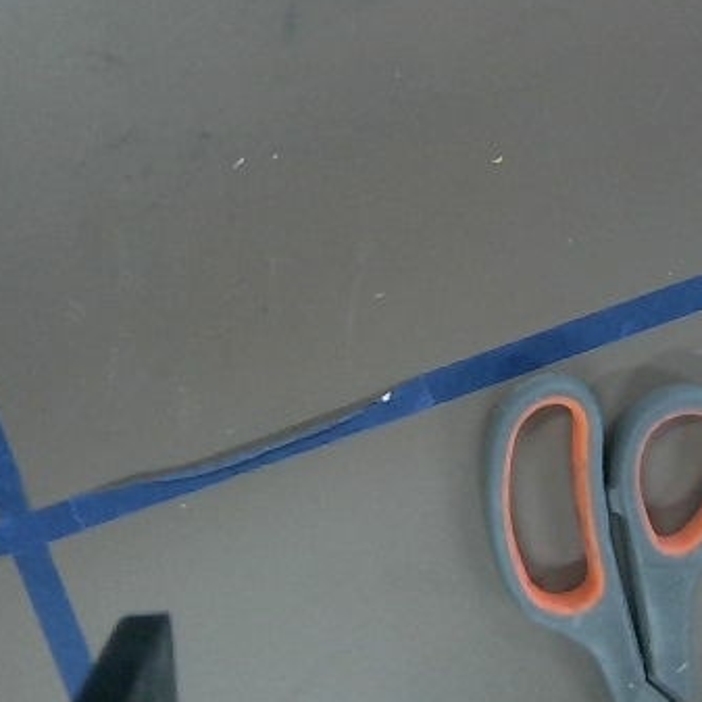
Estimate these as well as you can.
(1) State the lateral offset of the scissors at (625, 546) with respect to the gripper tips. I need it in cm.
Solution: right 5.5
(2) How far forward must the end effector still travel before its fingertips draw even with the scissors at (625, 546) in cm? Number only.
Solution: 11.6
